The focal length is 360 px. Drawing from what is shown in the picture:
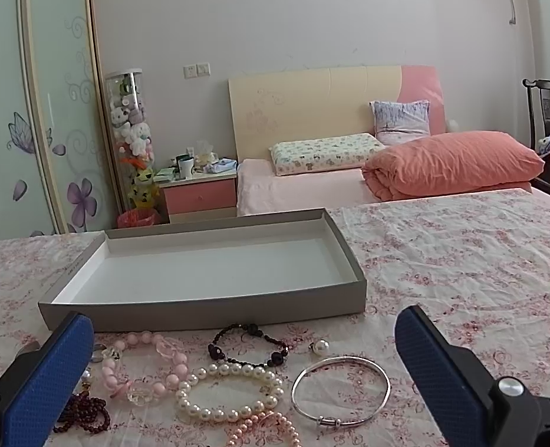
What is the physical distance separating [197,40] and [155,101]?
498 millimetres

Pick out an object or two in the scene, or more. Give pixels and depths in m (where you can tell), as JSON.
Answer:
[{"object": "white pearl bracelet", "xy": [230, 392]}, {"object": "thin silver bangle", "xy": [341, 391]}, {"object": "pink duvet", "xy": [453, 167], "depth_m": 1.218}, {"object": "nightstand", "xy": [199, 190], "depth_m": 2.120}, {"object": "black bead bracelet", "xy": [247, 347]}]

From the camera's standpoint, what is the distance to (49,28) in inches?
58.06

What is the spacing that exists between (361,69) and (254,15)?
0.79 m

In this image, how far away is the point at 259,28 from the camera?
2144 millimetres

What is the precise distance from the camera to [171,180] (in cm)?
211.3

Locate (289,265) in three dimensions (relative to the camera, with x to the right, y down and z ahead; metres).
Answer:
(0.018, 0.049, 0.428)

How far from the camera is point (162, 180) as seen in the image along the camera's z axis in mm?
2114

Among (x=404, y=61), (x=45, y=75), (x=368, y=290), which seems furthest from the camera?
(x=404, y=61)

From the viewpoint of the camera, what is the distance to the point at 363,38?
7.243 ft

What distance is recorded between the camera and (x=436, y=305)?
32.0 centimetres

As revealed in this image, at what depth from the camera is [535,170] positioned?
3.872 feet

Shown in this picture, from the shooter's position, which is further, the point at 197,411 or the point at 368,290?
the point at 368,290

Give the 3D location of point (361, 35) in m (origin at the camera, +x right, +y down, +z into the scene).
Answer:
(0.609, -1.265, 2.200)

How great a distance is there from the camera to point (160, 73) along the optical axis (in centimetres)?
219.0

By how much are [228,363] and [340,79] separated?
7.443ft

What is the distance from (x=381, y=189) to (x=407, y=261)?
1.19m

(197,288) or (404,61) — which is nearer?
(197,288)
